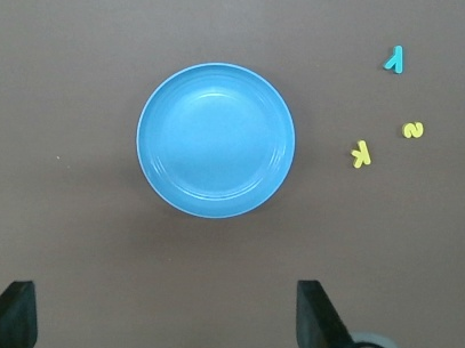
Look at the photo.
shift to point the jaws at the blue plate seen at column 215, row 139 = right by 0.035 meters, then up by 0.006 meters
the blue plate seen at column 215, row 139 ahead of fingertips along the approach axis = 0.409 meters
